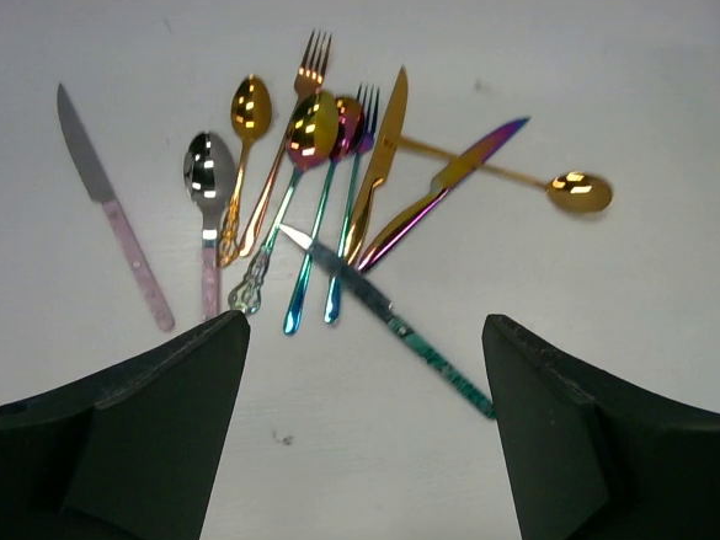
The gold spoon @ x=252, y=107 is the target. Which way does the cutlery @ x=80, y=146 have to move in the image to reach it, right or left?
right
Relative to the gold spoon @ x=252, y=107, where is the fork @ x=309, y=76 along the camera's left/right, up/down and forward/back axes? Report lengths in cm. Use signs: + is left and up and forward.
[-4.3, 3.8, 2.9]
